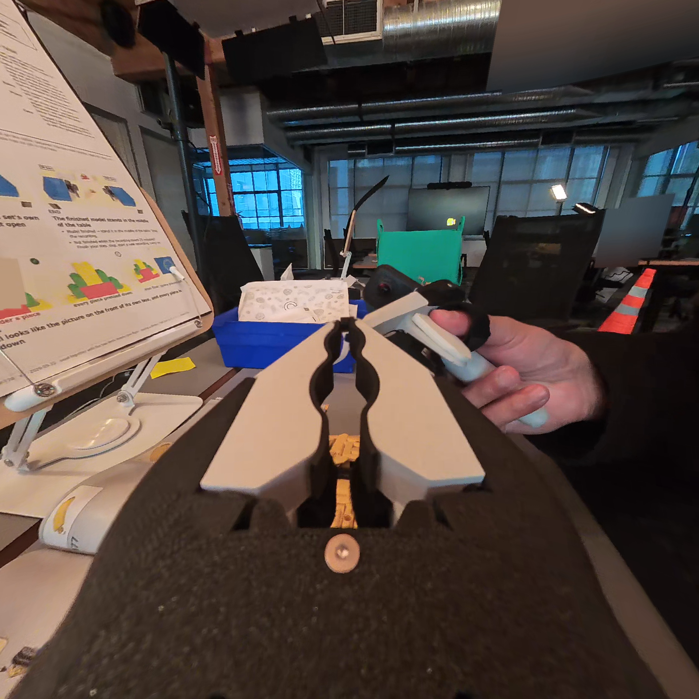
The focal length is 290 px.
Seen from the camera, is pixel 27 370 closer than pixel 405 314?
No

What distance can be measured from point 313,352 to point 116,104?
5.77 m

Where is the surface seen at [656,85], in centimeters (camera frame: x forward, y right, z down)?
(389.0, 406.9, -349.9)

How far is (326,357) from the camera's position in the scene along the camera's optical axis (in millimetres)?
105

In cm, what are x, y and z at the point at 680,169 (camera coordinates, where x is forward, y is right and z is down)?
(489.8, 553.0, -300.7)

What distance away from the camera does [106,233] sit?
351 millimetres

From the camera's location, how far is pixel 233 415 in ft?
0.27

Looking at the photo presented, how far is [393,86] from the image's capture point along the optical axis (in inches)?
179.11

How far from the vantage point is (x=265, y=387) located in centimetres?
9.1

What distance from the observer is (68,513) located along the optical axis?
0.812ft

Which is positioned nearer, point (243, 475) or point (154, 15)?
point (243, 475)

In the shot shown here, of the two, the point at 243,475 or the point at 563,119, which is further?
the point at 563,119

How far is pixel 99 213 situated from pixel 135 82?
5849 millimetres

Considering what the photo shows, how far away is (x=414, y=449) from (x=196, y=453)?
53 millimetres

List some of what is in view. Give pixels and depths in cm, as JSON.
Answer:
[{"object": "blue bin", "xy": [271, 342], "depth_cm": 56.0}, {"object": "stand", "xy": [101, 435], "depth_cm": 38.2}]

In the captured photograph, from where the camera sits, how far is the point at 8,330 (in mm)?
244

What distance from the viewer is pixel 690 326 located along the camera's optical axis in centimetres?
24.6

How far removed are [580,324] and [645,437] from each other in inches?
135.73
